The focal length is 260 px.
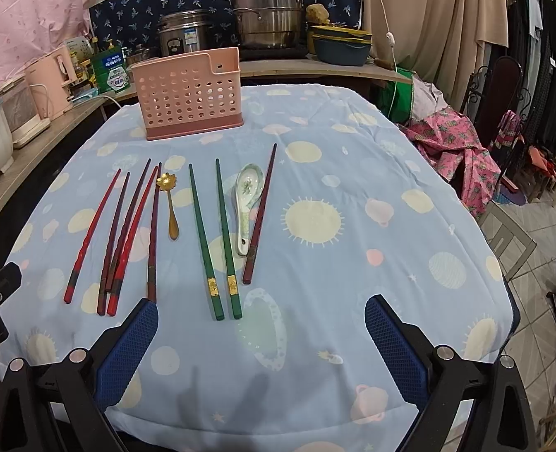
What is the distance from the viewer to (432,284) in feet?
0.718

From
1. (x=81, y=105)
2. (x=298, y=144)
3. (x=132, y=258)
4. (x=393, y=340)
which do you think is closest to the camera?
(x=393, y=340)

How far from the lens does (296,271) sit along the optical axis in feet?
0.761

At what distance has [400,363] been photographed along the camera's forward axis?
0.076 metres

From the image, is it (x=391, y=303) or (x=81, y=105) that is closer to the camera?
(x=391, y=303)

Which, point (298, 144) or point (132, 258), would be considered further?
point (298, 144)

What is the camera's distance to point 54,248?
0.243m

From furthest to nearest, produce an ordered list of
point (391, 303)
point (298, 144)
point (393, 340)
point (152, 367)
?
point (298, 144), point (391, 303), point (152, 367), point (393, 340)

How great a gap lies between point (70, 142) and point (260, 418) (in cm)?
85.7

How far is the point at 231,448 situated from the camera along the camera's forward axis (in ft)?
0.414

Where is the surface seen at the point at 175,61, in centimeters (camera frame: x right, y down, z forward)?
(-16.0, -26.6, 32.8)

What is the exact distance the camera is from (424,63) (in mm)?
1029

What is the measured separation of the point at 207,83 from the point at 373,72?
0.664m

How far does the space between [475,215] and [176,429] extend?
3.397ft

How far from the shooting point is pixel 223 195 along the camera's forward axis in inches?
11.88

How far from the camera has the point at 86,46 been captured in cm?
82.5

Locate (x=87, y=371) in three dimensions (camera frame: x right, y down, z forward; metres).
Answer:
(-0.059, 0.046, 0.054)

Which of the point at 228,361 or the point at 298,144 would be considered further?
the point at 298,144

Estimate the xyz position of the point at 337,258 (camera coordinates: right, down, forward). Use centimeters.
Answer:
(5.7, 3.1, 24.2)

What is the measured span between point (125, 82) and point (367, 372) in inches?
41.60

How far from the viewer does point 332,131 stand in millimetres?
421

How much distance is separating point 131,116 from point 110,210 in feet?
1.190

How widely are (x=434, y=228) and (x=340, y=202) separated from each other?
122 mm
